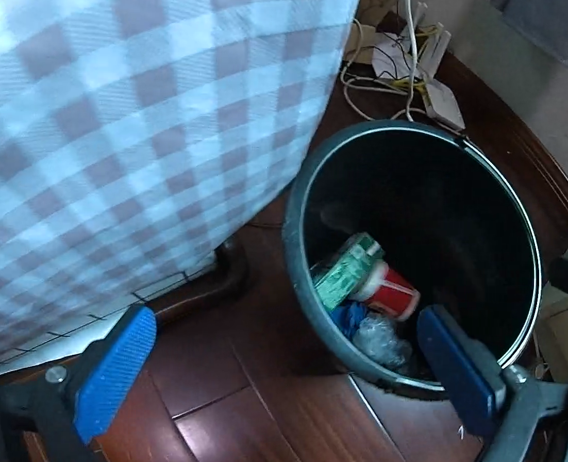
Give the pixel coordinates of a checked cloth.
(87, 97)
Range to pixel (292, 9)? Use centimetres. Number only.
9.5
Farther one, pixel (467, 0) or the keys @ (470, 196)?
No keys visible
